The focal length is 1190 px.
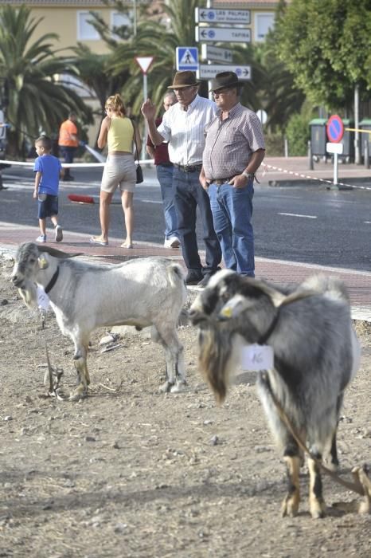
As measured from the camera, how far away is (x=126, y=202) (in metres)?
13.5

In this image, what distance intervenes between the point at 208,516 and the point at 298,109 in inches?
1755

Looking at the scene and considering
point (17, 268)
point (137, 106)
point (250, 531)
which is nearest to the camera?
point (250, 531)

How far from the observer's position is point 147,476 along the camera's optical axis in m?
6.30

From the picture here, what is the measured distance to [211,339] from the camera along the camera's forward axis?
5.09m

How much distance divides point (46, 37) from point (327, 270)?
34.2m

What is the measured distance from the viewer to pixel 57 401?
809 centimetres

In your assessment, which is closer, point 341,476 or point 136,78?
point 341,476

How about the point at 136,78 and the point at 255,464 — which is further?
the point at 136,78

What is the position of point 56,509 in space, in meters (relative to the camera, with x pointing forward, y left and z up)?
(5.88, 0.64, -1.14)

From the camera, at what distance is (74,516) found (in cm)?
577

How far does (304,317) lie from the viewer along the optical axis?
540 centimetres

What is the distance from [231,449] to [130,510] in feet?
3.47

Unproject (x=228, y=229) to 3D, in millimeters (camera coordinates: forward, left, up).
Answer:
(9977, -358, 411)

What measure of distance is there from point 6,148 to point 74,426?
34.2 meters

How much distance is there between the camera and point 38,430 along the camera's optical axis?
7.37 meters

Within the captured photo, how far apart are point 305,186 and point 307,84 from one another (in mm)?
10072

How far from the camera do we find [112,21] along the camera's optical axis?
70.8 metres

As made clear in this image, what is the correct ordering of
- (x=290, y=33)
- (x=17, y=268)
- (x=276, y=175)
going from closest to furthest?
1. (x=17, y=268)
2. (x=276, y=175)
3. (x=290, y=33)

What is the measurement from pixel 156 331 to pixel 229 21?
682 inches

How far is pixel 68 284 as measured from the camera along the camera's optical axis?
8.12 meters

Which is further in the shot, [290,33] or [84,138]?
[84,138]

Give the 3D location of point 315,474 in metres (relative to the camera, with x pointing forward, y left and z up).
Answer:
(5.60, -0.61, -0.92)
